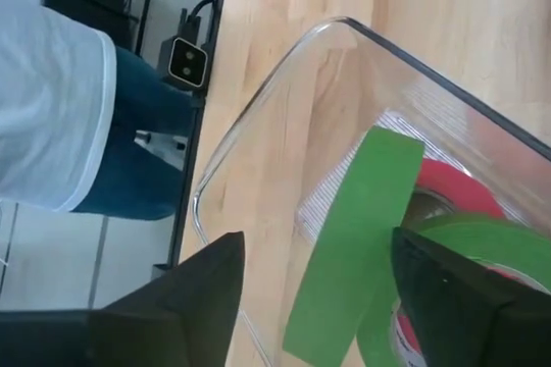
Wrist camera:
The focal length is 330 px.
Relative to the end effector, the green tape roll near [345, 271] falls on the right.
